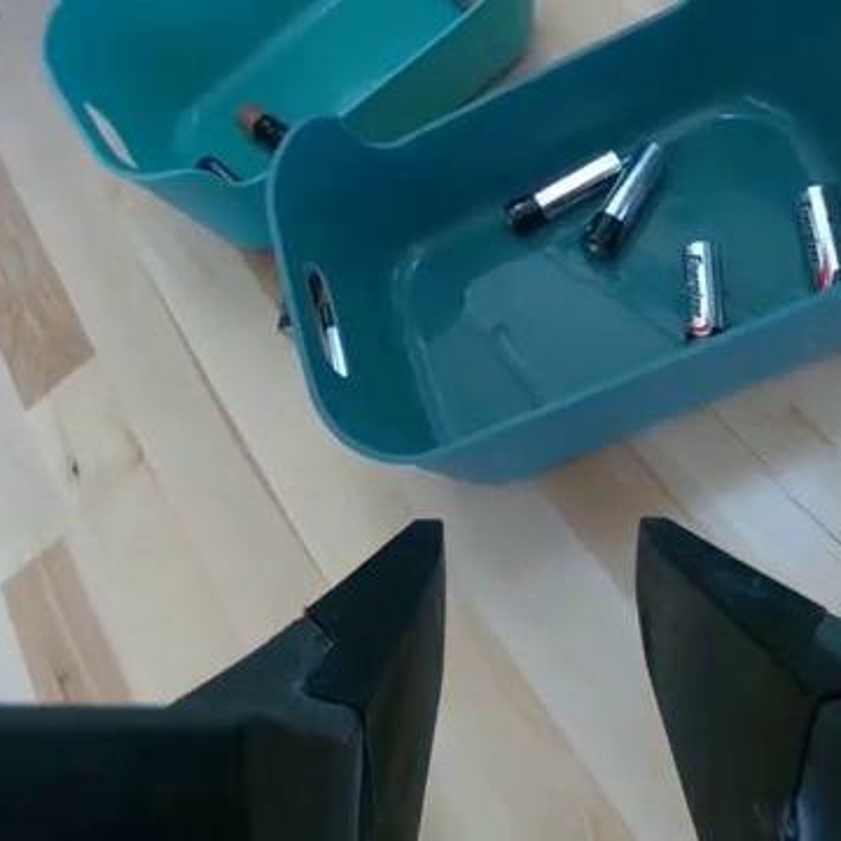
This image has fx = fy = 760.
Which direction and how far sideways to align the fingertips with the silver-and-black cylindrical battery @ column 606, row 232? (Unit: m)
right 0.045 metres
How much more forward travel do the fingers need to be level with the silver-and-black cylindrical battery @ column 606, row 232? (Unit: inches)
8.0 inches
